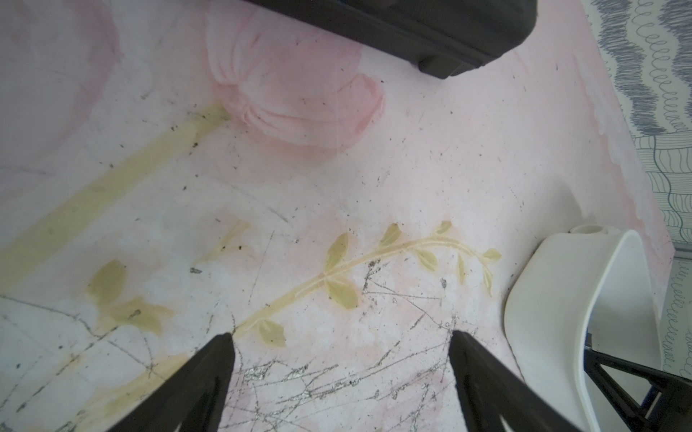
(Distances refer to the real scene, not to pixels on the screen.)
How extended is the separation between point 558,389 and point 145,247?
1.091 feet

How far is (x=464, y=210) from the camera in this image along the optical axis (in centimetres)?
21.8

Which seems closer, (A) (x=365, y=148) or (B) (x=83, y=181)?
(B) (x=83, y=181)

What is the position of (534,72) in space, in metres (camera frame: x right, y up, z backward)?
(0.209, 0.141, -0.263)

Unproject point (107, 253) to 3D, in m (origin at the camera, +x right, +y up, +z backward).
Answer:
(-0.104, -0.018, -0.108)

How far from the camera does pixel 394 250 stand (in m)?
0.182

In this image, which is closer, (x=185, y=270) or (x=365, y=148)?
(x=185, y=270)

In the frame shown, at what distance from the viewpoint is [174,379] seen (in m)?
0.071

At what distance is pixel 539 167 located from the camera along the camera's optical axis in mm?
275

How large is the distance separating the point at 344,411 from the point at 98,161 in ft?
0.635

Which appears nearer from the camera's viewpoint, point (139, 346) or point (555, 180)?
point (139, 346)

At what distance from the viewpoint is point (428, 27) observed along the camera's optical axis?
0.135m

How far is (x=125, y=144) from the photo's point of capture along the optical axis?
0.109 meters

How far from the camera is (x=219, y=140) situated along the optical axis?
0.415 ft

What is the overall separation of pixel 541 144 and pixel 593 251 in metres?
0.118

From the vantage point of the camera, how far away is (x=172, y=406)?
0.064 meters

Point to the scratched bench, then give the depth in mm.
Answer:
[374, 187], 172 mm

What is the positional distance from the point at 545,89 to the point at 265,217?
0.335 meters
